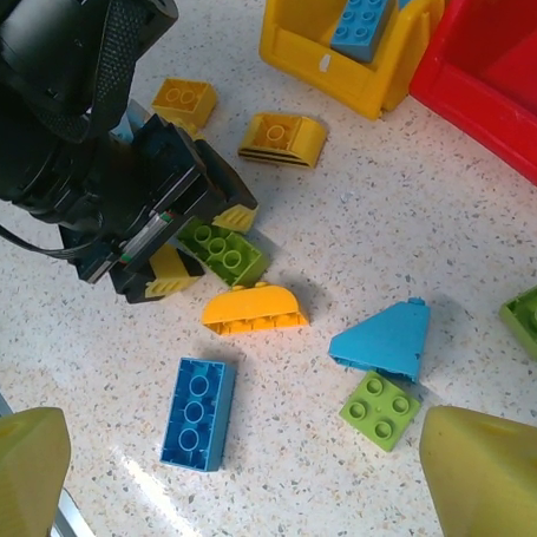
Q1. Determine the axial distance between the fingertips and the blue wedge at (385,339). I need it in cm.
A1. 13.7 cm

Q2. Determine the axial distance between the fingertips and the yellow bin at (322,57). I need it in cm.
A2. 28.8 cm

Q3. Determine the axial distance between the fingertips and the red bin at (496,119). I need it in cm.
A3. 20.7 cm

Q4. Determine the axial distance between the fingertips and the blue brick at (197,413). I need it in cm.
A4. 14.7 cm

Q5. Need the vertical delta between the gripper's pointing axis and the yellow bin at (322,57) in end-effector coordinates. I need it in cm.
A5. up by 5.6 cm

